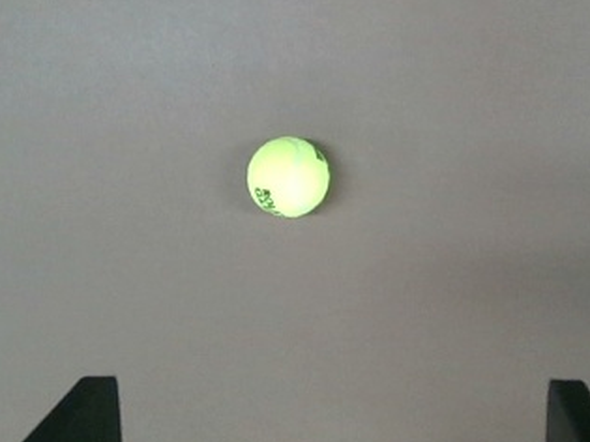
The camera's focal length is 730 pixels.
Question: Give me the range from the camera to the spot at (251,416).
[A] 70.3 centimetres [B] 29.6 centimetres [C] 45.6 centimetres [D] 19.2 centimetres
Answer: [A] 70.3 centimetres

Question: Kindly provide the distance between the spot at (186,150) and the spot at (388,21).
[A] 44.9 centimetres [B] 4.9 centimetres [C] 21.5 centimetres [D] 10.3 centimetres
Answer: [C] 21.5 centimetres

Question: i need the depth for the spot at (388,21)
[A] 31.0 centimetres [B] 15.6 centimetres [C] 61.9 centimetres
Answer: [C] 61.9 centimetres

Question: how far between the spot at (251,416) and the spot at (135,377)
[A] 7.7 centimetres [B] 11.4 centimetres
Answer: [B] 11.4 centimetres

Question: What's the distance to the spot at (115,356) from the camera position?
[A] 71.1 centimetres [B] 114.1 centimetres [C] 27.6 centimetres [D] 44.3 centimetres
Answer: [A] 71.1 centimetres

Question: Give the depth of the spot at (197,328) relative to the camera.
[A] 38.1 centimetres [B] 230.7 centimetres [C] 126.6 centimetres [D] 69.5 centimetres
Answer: [D] 69.5 centimetres

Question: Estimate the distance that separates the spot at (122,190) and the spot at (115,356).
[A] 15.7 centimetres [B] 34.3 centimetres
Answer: [A] 15.7 centimetres

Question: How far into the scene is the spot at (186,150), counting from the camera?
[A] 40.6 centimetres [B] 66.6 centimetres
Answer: [B] 66.6 centimetres

